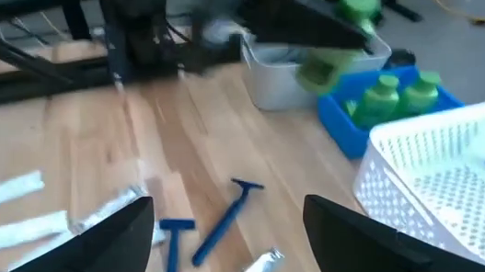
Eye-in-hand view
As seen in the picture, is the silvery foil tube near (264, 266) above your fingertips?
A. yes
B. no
B
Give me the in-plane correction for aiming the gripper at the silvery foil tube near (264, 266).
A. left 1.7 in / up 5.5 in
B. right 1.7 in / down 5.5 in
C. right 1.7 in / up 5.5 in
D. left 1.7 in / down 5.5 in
B
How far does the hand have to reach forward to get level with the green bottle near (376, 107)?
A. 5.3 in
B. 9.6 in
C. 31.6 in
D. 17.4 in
B
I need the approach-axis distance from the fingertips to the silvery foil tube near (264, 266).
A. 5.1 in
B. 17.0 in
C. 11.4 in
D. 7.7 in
A
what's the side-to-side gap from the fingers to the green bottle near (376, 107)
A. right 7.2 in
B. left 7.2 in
A
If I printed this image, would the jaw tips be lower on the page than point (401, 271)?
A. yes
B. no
B
